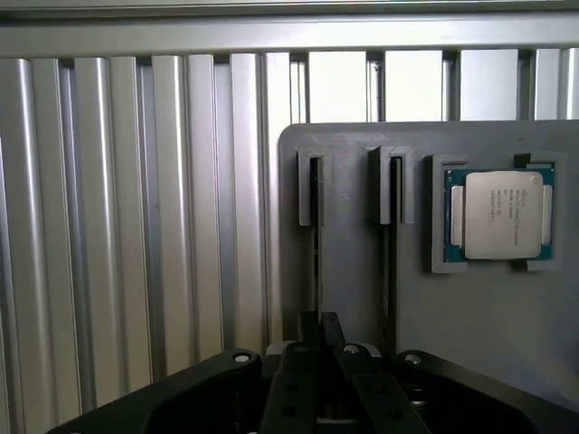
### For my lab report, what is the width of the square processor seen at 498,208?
My estimate is 0.050 meters.

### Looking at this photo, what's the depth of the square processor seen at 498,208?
0.166 meters or so.

